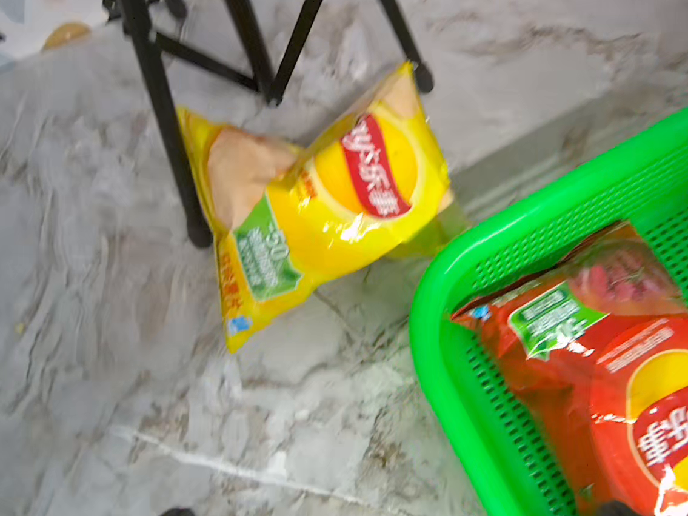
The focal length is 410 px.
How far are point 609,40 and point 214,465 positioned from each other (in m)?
0.505

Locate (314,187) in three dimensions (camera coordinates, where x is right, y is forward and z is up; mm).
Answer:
(-17, 270, 41)

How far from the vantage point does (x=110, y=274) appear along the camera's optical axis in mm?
366

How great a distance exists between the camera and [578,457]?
22.1 centimetres

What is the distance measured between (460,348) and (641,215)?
0.609ft

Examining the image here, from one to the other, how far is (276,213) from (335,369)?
12.6cm

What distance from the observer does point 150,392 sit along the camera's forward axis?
1.088 ft

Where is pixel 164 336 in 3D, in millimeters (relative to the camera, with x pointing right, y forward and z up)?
(-141, 344, -61)

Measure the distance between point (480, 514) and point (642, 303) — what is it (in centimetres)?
17.9

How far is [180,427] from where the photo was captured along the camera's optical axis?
1.052 ft

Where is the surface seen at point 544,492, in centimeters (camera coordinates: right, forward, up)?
(14.7, 27.0, -16.0)

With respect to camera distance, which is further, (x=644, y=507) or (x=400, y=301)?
(x=400, y=301)

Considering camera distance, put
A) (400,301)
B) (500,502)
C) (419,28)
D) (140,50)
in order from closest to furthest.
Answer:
(500,502)
(140,50)
(400,301)
(419,28)

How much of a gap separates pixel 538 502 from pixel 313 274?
22.1cm

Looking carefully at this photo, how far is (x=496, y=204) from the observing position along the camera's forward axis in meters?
0.348

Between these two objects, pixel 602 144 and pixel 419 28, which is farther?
pixel 419 28

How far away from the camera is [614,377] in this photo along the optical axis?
22.2 centimetres

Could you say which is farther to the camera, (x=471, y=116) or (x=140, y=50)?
(x=471, y=116)

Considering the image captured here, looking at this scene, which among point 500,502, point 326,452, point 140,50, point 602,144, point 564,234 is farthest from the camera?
point 602,144

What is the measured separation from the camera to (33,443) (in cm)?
33.0

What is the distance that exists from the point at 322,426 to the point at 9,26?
448mm

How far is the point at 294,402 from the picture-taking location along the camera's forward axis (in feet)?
1.038

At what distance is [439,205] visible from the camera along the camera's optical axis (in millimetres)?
292
